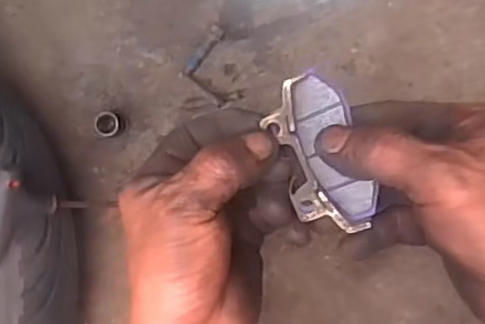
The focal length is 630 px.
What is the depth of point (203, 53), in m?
0.445
